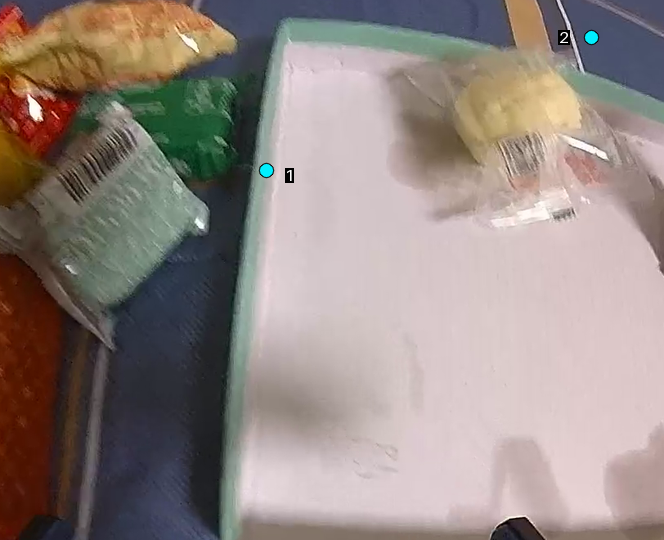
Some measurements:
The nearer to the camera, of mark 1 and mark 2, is mark 1.
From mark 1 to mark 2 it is 267 mm.
